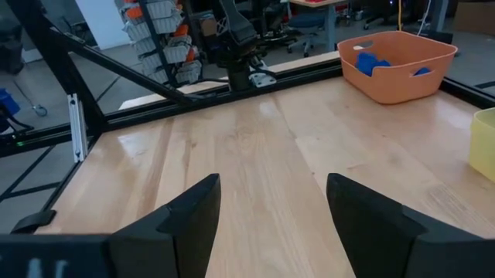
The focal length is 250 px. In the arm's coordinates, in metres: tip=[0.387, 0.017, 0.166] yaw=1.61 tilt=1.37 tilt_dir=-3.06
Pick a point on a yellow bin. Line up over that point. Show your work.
Yellow bin: at (482, 154)
Where the gripper would land: below the image
Offset right in the image ≈ 0.233 m
Offset up in the image ≈ 0.152 m
Image right, in the arm's axes = (cos(yaw), sin(yaw)) = (cos(1.61), sin(1.61)) = (-0.039, 0.999)
Image up, in the arm's axes = (-sin(yaw), cos(yaw)) = (-0.999, -0.039)
Move = offset right * image right + offset up * image up = 0.233 * (-0.039, 0.999) + 0.152 * (-0.999, -0.039) = (-0.161, 0.227) m
Target = tip + move = (0.387, 0.017) + (-0.161, 0.227) = (0.226, 0.244) m
Length of the move = sqrt((-0.161)^2 + 0.227^2) = 0.278 m
Lined up to begin with (within 0.02 m)? 0.278 >= 0.02, so no
